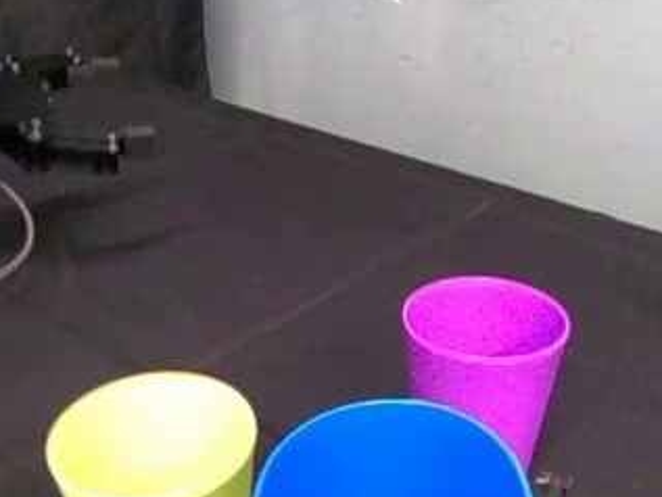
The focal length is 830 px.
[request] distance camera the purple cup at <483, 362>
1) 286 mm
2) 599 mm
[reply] 1) 286 mm
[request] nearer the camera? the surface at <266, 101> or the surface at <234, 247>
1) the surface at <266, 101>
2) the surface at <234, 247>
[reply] 2) the surface at <234, 247>
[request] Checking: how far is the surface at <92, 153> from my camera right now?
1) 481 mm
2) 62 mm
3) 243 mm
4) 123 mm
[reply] 1) 481 mm
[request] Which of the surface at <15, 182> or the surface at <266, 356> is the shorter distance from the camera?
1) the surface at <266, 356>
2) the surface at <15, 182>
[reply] 1) the surface at <266, 356>
